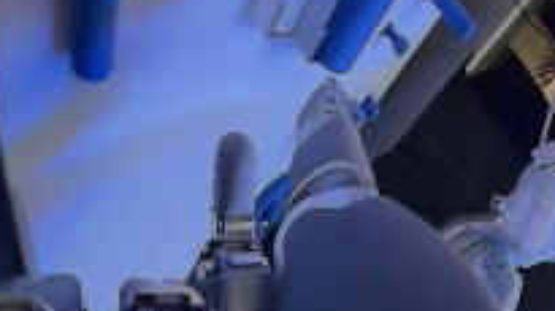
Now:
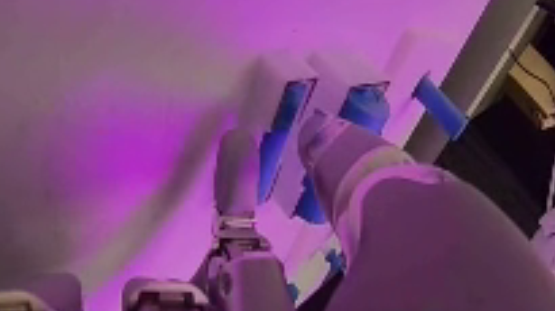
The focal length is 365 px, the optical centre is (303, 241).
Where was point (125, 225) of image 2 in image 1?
[170, 9]
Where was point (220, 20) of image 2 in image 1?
out of view
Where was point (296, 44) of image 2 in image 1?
out of view
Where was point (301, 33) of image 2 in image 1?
out of view
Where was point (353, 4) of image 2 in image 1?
out of view
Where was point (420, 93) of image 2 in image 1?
out of view
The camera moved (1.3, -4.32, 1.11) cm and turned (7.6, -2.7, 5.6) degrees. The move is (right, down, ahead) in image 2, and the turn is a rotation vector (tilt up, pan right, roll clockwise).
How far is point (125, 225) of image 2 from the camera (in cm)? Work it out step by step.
Match in image 1: (170, 9)
Lens distortion: too large to triangulate
Depth ≈ 11.9 cm
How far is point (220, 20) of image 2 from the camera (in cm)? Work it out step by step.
Match in image 1: out of view, so can't triangulate
Depth ≈ 9.7 cm
